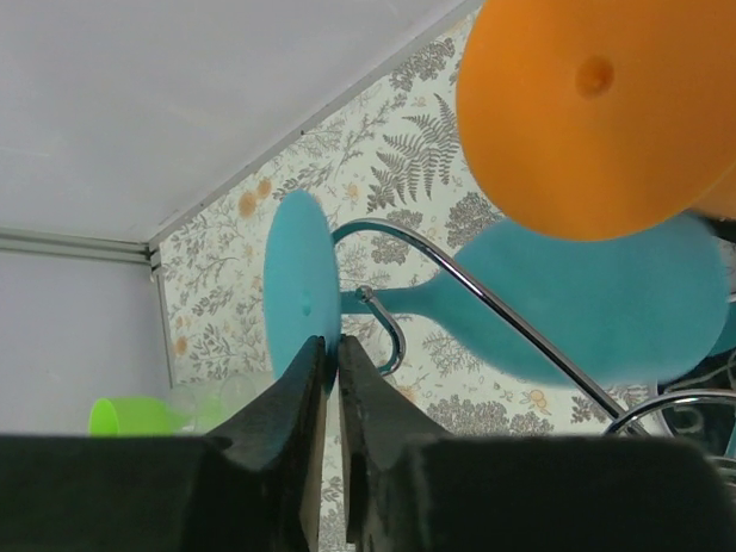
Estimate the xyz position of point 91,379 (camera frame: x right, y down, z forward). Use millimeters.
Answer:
(-442, 166, 790)

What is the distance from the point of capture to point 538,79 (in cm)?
13.2

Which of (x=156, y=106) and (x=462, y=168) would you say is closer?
(x=462, y=168)

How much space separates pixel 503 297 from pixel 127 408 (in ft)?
1.850

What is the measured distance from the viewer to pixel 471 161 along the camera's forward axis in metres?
0.145

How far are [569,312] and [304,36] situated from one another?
457 mm

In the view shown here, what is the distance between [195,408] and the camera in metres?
0.637

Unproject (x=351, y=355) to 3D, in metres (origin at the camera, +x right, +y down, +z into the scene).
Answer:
(-0.004, 0.019, 0.124)

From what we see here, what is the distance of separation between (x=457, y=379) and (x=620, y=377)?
31.6 cm

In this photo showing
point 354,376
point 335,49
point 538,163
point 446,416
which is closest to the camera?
point 354,376

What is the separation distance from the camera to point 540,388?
45.5 cm

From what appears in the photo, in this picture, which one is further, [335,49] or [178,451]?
[335,49]

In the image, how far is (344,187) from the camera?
61.5cm

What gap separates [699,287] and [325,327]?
0.138m

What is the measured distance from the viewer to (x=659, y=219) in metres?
0.111

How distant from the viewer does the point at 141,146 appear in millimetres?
636

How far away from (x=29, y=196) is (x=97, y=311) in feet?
0.765

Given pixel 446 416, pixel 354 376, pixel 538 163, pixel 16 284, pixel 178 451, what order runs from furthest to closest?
pixel 16 284, pixel 446 416, pixel 538 163, pixel 354 376, pixel 178 451

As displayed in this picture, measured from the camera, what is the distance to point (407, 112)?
0.567 meters

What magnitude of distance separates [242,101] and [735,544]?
64.0 centimetres

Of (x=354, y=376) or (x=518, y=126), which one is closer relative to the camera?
(x=354, y=376)

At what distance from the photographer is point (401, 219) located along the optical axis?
0.561 meters

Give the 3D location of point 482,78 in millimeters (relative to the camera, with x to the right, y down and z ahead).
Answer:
(31, -54, 143)
